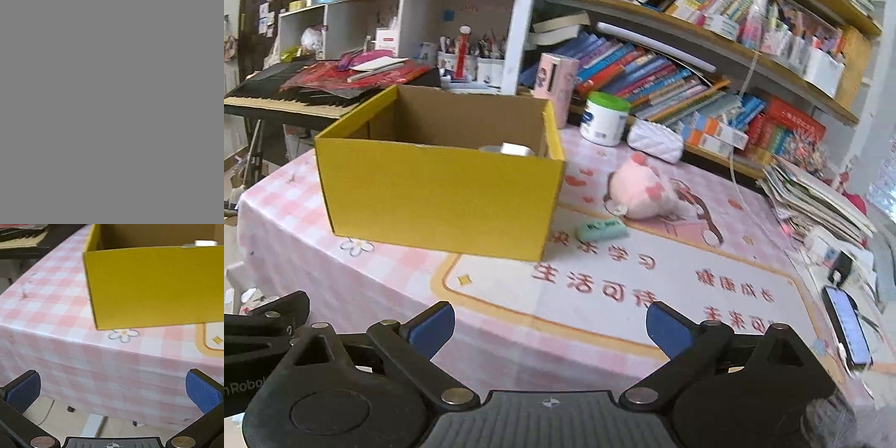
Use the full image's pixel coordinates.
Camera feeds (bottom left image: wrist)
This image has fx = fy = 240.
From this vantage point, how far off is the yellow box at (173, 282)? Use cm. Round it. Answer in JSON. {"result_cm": 28}
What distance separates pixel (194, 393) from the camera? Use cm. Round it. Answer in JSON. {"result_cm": 13}
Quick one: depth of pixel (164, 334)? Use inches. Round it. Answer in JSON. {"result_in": 12}
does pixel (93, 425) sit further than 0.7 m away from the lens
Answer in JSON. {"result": true}
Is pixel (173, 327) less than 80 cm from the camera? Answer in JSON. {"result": true}
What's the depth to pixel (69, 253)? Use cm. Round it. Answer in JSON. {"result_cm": 55}
